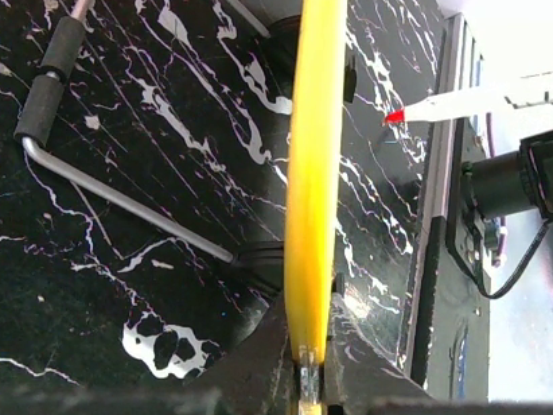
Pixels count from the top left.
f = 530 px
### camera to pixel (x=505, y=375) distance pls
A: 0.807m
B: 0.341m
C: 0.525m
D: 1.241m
C

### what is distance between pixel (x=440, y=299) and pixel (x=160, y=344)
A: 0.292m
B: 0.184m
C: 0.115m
A

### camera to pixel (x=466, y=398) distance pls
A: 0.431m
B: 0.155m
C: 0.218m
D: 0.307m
A

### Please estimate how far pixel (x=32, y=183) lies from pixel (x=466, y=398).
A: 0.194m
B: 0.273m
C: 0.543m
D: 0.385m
D

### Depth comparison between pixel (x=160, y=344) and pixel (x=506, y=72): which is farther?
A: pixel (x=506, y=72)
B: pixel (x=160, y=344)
A

